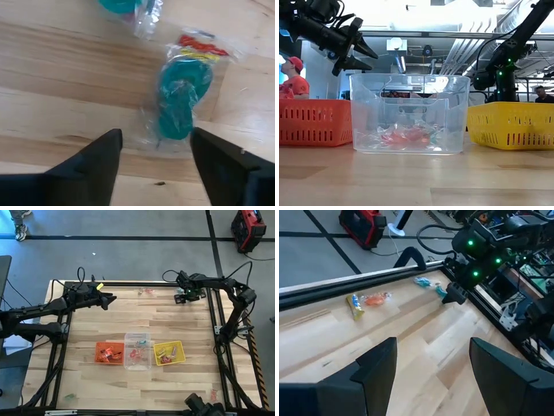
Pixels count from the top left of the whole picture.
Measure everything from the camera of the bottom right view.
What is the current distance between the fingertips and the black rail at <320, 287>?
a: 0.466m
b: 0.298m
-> b
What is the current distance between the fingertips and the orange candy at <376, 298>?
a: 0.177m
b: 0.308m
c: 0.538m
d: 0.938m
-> b
